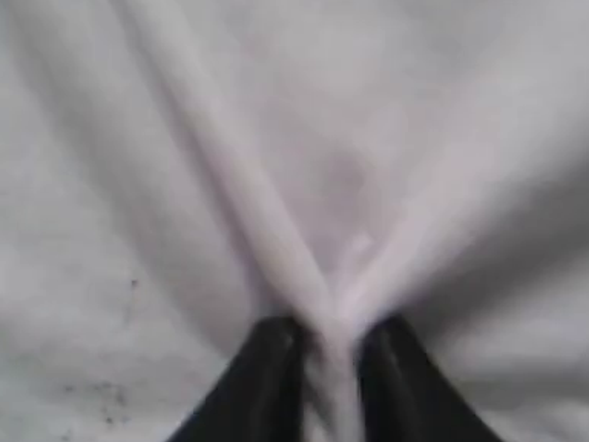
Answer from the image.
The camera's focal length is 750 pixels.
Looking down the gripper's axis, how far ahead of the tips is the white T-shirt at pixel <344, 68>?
1.3 centimetres
